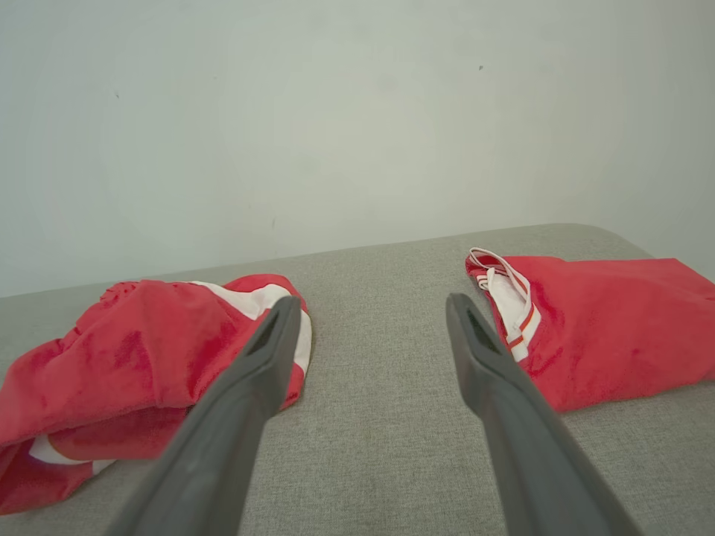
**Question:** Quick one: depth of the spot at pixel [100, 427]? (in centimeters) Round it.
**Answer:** 22 cm

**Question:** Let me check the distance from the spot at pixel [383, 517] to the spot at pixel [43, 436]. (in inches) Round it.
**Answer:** 8 in

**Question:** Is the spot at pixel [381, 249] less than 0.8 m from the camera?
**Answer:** Yes

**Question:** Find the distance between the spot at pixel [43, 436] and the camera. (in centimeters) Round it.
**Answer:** 21 cm

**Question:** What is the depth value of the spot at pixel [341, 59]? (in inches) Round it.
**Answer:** 23 in

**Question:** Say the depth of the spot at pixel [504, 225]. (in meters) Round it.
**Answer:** 0.67 m

